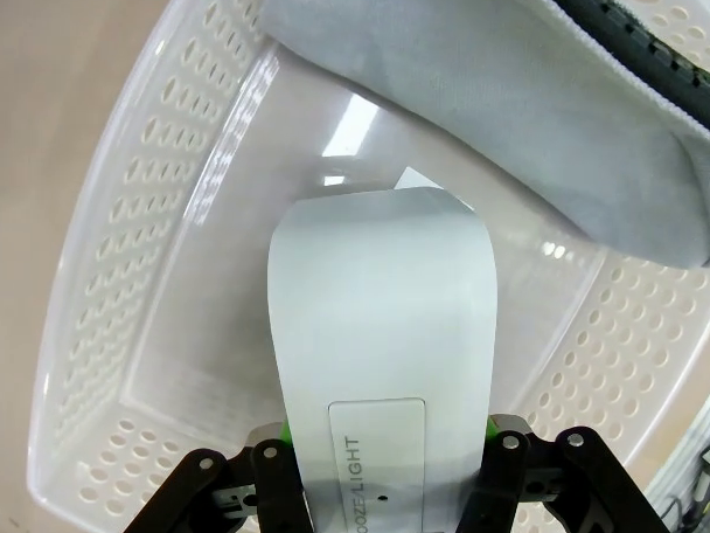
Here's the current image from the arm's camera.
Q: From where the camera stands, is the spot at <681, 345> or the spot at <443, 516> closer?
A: spot at <443, 516>
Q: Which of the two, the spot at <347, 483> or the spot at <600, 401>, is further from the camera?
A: spot at <600, 401>
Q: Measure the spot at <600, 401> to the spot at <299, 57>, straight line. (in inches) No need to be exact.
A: 8
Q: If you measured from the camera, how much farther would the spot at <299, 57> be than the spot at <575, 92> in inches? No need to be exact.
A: 2
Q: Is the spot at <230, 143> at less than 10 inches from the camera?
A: Yes
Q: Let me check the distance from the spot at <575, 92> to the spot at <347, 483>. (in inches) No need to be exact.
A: 5
